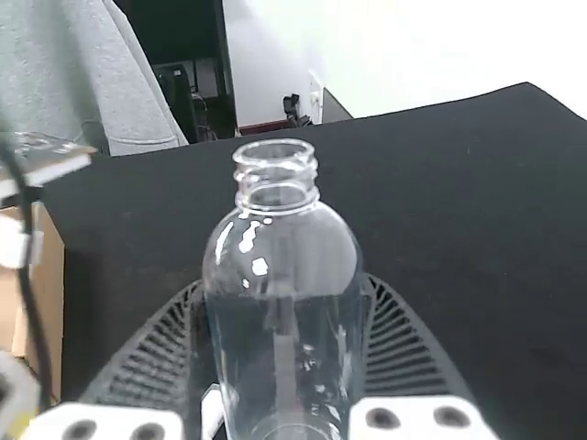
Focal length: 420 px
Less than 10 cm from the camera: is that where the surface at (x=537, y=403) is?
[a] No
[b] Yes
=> [a]
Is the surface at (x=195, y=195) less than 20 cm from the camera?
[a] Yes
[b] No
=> [b]
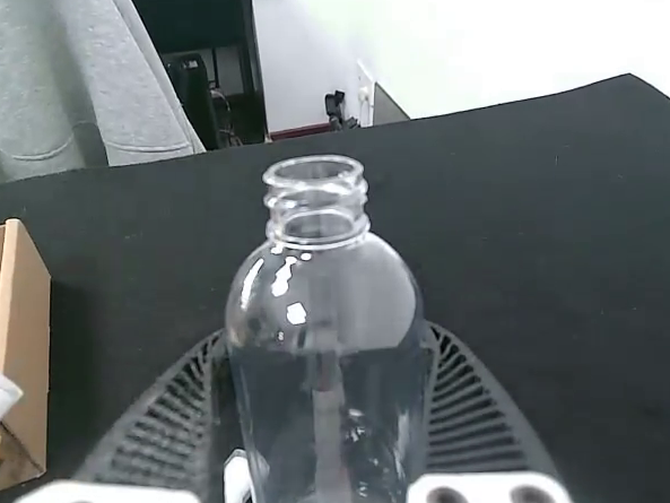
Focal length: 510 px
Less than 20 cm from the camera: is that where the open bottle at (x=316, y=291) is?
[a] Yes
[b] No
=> [a]
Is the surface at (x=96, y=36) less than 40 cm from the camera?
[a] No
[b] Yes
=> [a]
